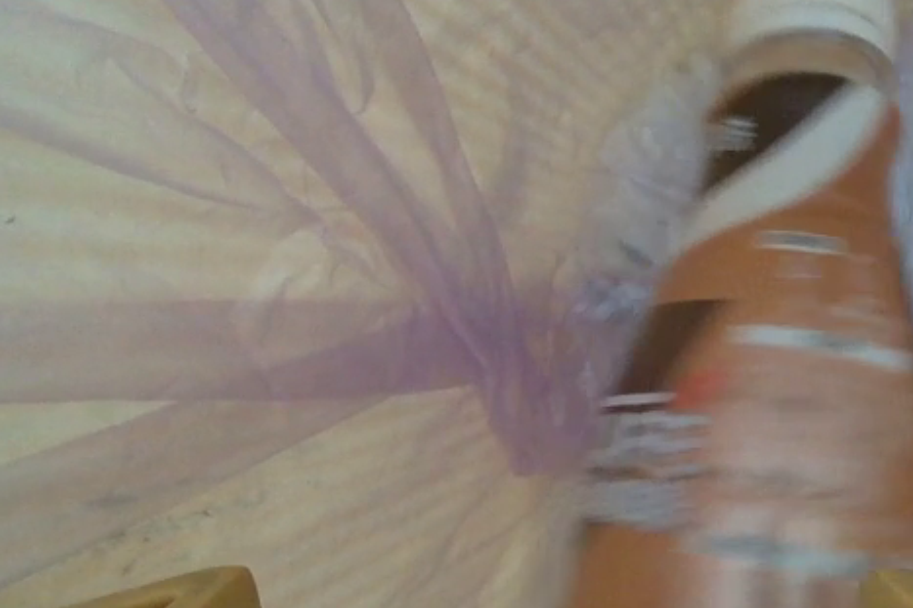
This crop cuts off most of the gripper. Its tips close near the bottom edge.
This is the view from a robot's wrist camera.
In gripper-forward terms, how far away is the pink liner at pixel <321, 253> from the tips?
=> 141mm
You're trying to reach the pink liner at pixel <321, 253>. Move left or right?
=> left
